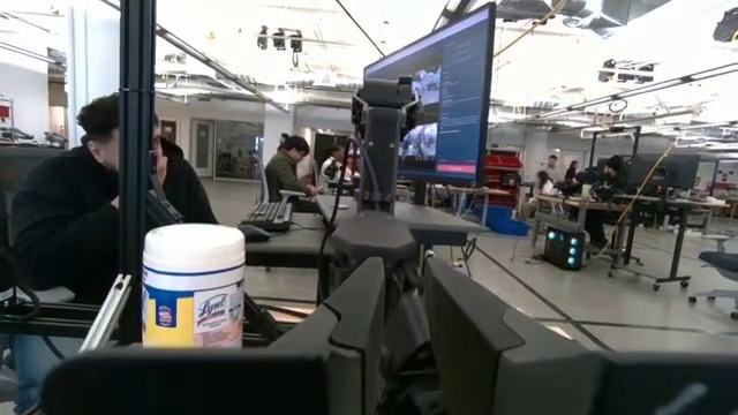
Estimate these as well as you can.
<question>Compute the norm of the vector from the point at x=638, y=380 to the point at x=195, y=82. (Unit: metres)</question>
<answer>5.9</answer>
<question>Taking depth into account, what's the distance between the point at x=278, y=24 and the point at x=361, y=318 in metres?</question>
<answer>5.5</answer>
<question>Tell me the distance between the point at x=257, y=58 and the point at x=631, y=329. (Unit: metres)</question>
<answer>5.2</answer>
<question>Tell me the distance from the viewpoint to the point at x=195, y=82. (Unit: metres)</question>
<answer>5.1</answer>
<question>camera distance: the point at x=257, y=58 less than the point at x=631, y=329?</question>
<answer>no</answer>
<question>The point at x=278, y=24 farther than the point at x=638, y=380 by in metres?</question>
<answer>4.8</answer>
